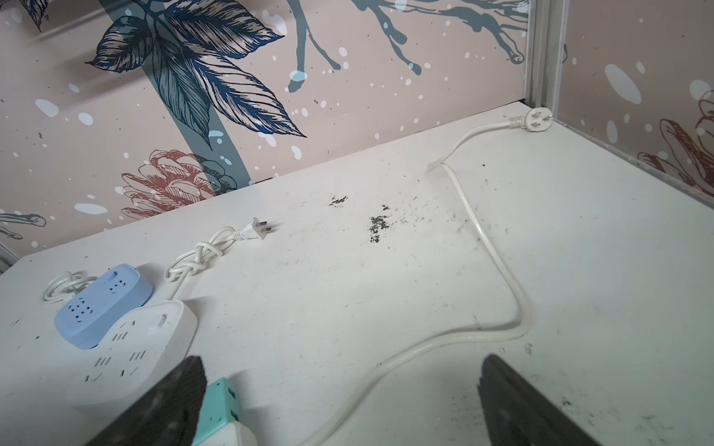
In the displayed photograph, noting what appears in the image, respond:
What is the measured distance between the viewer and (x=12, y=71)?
432 millimetres

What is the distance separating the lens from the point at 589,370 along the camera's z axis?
0.194m

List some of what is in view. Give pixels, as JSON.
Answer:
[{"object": "white cord", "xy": [488, 247]}]

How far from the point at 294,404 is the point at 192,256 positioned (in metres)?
0.295

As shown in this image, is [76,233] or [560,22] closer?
[560,22]

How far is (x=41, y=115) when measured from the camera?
474 mm

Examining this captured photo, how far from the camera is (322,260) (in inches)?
13.21

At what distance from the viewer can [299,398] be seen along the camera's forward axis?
22.6 cm

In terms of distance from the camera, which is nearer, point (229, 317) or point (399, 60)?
point (229, 317)

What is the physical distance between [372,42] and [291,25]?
13.6cm

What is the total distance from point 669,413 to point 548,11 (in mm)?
493

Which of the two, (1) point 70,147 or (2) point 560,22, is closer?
(2) point 560,22

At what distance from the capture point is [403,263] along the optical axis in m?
0.299

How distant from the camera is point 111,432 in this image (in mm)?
63

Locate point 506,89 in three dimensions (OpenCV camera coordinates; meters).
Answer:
(0.273, -0.230, 0.517)

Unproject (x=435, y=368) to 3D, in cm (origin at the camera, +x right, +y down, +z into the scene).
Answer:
(5.9, 10.2, 21.8)

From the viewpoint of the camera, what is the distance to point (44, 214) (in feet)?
1.903

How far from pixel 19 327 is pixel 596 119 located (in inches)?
36.20
